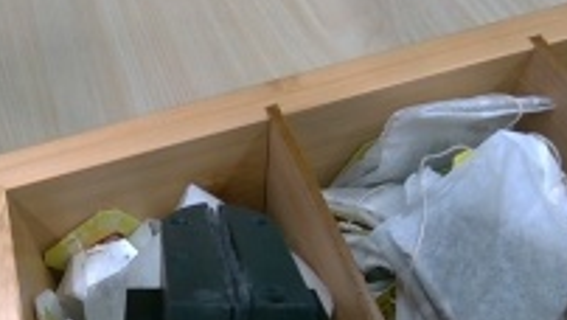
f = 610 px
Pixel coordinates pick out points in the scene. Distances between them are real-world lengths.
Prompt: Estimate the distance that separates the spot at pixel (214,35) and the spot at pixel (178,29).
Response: approx. 1.7 cm

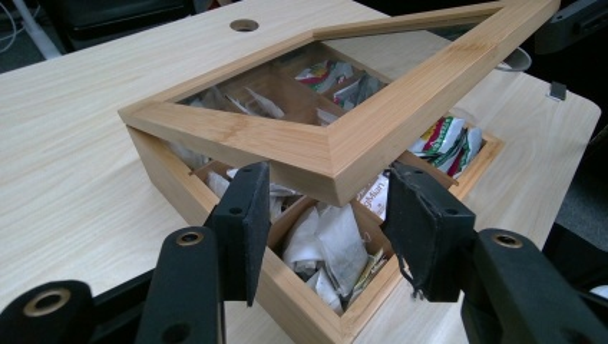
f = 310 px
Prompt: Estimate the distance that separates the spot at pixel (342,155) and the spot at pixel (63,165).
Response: approx. 33.3 cm

